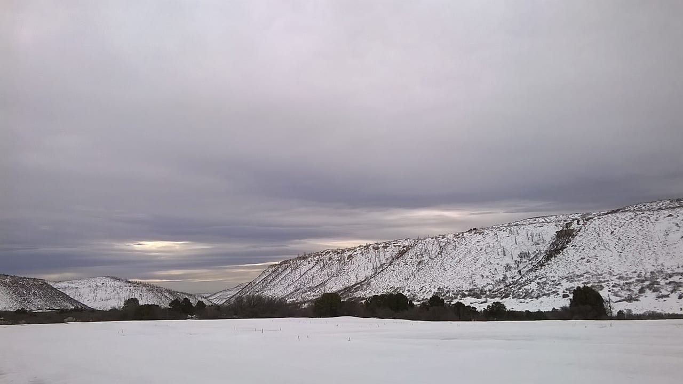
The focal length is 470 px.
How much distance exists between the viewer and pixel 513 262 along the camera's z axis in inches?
2997

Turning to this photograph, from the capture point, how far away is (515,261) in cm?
7644

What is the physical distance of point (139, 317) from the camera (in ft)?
122

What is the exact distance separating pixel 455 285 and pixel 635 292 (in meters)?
26.4

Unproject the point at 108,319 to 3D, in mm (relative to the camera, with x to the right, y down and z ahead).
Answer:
(-16774, 9203, 34156)

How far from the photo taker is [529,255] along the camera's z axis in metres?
77.8

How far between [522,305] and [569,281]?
10.2 meters

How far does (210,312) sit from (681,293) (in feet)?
150

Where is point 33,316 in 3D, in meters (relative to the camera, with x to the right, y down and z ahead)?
(-25.72, 10.40, 39.59)

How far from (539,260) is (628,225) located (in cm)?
1365

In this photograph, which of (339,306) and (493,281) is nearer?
(339,306)

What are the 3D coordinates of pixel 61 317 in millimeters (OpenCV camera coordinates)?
(-22318, 9959, 37750)

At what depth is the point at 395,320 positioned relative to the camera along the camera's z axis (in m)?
26.6

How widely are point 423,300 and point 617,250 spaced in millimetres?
27328

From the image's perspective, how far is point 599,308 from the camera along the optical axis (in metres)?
37.3

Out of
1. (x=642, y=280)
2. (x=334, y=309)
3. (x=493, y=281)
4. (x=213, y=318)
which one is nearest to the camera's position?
(x=213, y=318)

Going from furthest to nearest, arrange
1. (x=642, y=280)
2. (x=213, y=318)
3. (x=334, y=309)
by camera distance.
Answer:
(x=642, y=280)
(x=334, y=309)
(x=213, y=318)

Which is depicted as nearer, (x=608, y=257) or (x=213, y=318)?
(x=213, y=318)

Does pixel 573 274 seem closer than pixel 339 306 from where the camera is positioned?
No

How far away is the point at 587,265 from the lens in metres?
63.4

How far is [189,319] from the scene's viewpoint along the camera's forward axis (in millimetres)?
30500

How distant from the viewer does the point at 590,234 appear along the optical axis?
72562mm

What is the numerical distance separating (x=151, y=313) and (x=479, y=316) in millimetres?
26363
